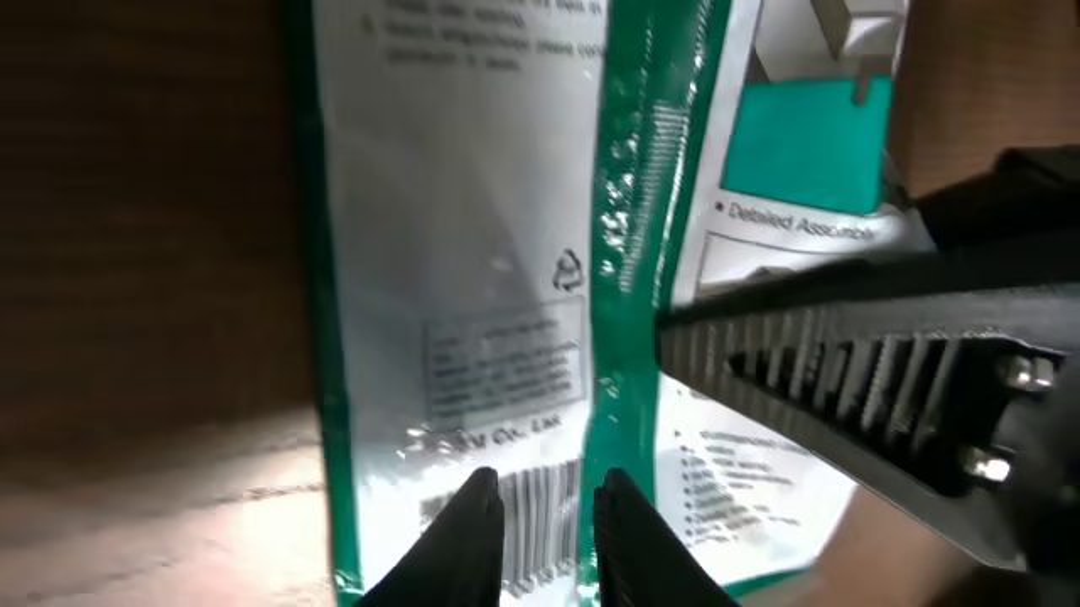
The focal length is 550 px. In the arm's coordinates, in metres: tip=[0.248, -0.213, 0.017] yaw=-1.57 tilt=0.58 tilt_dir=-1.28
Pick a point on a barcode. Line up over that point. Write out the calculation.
Barcode: pixel (539, 504)
Spot straight below the gripper: (486, 443)
Gap right in the picture ~ 0.011 m
Gap up in the picture ~ -0.017 m
Picture right, in the arm's axes = (cos(yaw), sin(yaw)) = (cos(-1.57), sin(-1.57)) = (0.001, -1.000)
Picture up, in the arm's axes = (-sin(yaw), cos(yaw)) = (1.000, 0.001)
Move = gap right * picture right + gap up * picture up = 0.011 * (0.001, -1.000) + (-0.017) * (1.000, 0.001) = (-0.017, -0.011) m
Target = tip + move = (0.248, -0.213) + (-0.017, -0.011) = (0.231, -0.224) m
Length of the move = sqrt((-0.017)**2 + (-0.011)**2) = 0.02025 m
Lined up to begin with (within 0.02 m)? 0.02025 >= 0.02, so no
